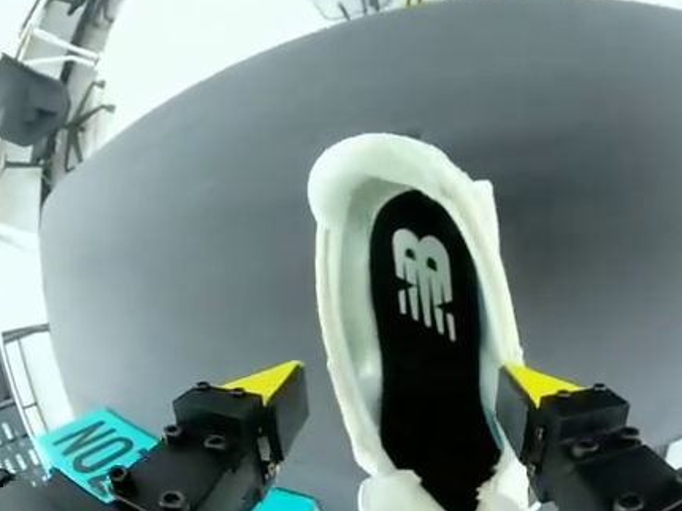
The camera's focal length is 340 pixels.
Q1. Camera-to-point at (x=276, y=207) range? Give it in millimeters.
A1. 245

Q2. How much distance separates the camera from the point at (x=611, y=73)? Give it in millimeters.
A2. 148

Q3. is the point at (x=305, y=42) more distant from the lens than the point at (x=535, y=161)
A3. yes

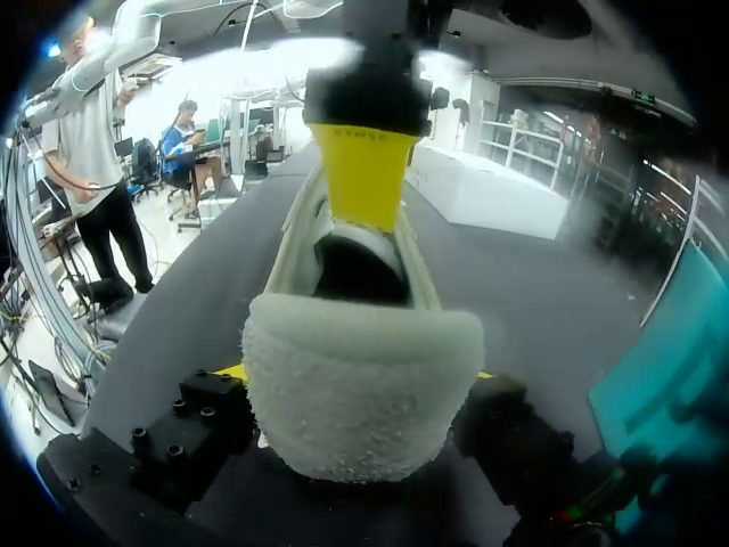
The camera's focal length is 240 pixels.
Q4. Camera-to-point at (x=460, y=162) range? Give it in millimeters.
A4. 320

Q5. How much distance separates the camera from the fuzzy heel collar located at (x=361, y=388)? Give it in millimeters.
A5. 48

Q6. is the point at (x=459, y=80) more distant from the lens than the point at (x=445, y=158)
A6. yes

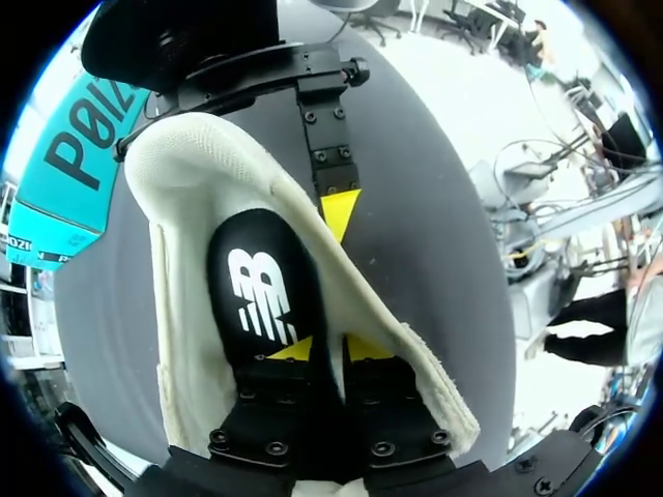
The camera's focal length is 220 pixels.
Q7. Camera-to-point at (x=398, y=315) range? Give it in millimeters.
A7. 146

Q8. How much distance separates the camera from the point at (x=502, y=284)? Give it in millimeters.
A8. 150

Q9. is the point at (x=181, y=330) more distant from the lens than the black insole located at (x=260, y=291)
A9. no

